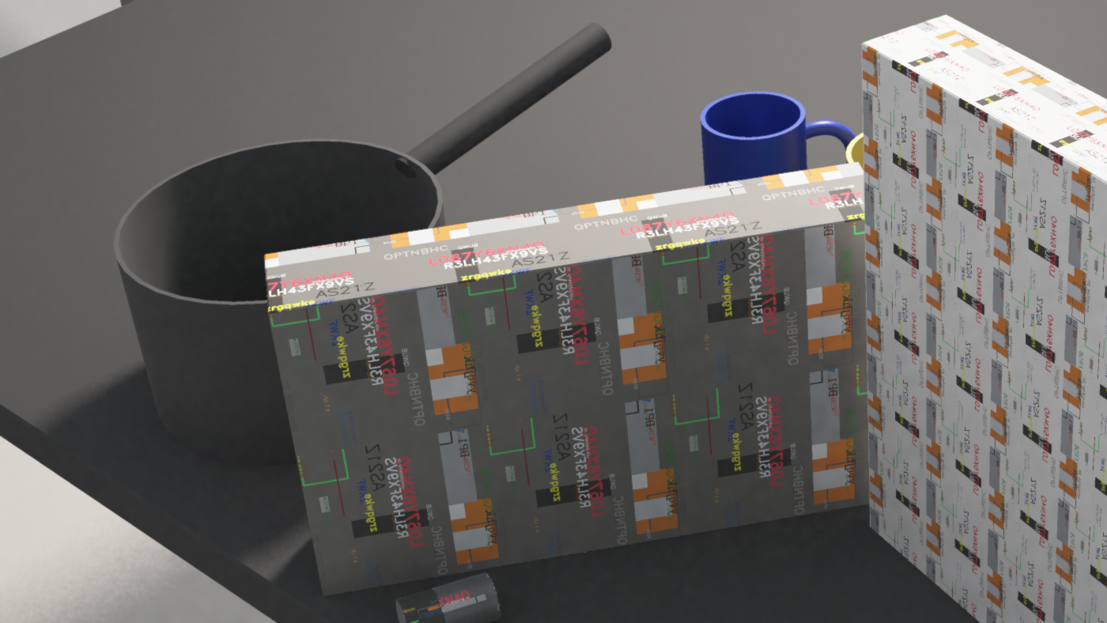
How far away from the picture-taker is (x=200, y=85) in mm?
1721

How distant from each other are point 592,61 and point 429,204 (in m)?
0.162

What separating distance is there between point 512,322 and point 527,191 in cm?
44.8

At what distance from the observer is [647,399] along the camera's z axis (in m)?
1.117

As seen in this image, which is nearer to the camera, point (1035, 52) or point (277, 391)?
point (277, 391)

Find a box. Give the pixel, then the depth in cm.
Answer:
[577,376], 110.3 cm

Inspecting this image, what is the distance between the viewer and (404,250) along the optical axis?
109.5cm

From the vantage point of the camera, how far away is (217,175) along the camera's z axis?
1.360m

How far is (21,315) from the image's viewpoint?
4.715ft

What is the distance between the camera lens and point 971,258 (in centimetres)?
98.1

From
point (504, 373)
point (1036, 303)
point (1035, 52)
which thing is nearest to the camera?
point (1036, 303)

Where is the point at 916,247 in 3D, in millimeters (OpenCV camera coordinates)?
(175, -31, 1020)

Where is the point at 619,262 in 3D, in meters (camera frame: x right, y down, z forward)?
(0.033, -0.025, 1.071)

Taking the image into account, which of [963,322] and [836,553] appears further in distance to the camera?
[836,553]

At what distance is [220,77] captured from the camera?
5.681 ft

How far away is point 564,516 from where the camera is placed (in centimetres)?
114.9

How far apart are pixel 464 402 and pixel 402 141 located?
0.538 meters

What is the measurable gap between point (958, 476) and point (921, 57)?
8.45 inches
